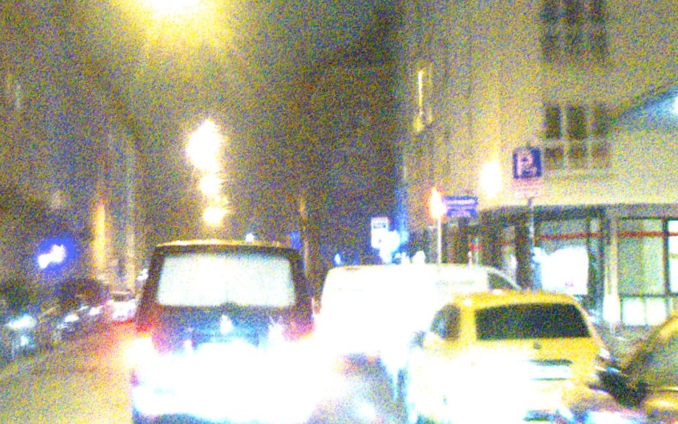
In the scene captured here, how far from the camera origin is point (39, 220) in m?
51.2

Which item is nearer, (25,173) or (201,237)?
(201,237)

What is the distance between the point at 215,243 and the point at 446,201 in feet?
28.7

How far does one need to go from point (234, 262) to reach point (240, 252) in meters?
0.12

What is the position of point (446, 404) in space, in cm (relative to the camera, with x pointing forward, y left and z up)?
(1040, -96, -164)

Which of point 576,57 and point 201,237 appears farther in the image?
point 576,57

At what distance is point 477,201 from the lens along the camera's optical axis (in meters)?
19.3

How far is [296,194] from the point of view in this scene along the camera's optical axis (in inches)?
2097

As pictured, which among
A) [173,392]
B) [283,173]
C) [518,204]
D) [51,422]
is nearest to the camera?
[173,392]

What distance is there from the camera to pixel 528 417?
10.3 meters

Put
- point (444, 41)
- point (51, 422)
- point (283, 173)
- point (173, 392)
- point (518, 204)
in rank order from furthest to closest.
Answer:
point (283, 173) → point (444, 41) → point (518, 204) → point (51, 422) → point (173, 392)

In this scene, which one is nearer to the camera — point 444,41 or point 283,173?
point 444,41

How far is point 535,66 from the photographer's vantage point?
3097cm

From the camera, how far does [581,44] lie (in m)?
31.4

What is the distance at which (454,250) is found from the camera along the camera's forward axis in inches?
758

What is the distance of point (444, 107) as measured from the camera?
38.9 meters

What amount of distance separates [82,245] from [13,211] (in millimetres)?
27212

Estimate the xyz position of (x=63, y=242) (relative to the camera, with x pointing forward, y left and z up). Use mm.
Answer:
(64416, 15548, -1582)

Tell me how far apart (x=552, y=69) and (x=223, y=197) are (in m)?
21.5

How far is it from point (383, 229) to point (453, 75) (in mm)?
7342

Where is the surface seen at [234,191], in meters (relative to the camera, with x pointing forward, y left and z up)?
(10.92, 0.99, 0.19)

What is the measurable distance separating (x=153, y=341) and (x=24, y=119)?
142 ft

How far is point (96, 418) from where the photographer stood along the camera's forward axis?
518 inches
